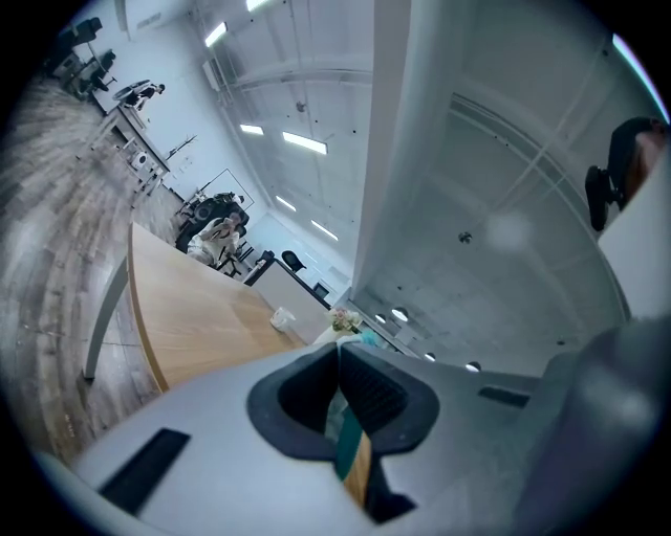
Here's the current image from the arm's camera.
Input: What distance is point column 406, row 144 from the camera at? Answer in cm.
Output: 114.9
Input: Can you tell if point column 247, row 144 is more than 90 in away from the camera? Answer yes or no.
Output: Yes
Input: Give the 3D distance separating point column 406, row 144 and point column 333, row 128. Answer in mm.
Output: 2166
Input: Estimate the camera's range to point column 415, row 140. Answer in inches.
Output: 48.2
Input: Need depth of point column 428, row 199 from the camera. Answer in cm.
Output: 248.5
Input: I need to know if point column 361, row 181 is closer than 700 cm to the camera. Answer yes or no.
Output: Yes
